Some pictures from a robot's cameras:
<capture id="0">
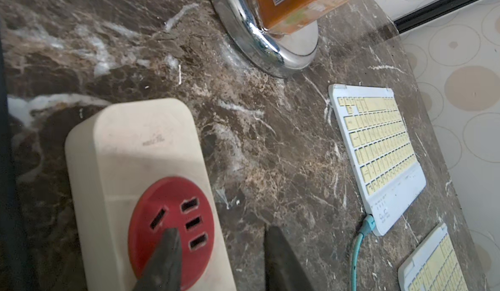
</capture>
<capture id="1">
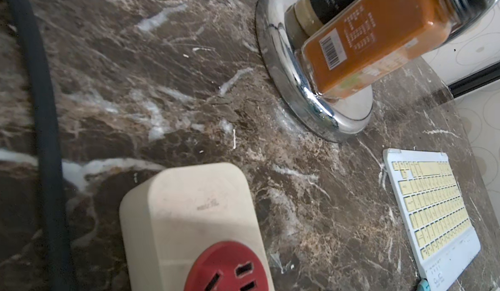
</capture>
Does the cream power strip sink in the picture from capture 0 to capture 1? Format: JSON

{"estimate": "yes"}

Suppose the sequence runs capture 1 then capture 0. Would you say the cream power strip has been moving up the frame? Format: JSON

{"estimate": "yes"}

